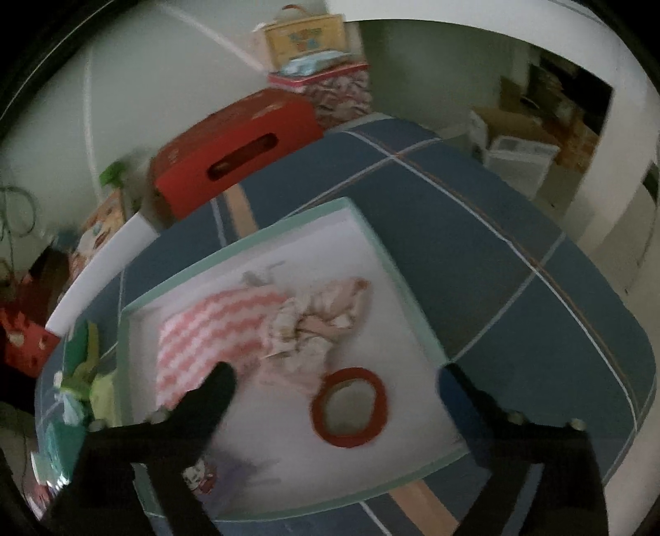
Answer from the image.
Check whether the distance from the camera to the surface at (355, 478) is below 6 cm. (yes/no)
no
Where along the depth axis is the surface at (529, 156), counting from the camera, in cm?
Approximately 37.9 cm.
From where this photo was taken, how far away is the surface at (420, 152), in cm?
Approximately 28.5 cm.
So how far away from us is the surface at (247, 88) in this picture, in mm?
Approximately 489 mm.
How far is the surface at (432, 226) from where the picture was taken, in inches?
The camera is 8.9 in from the surface at (432, 226).
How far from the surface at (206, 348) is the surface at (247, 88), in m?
~0.678 m
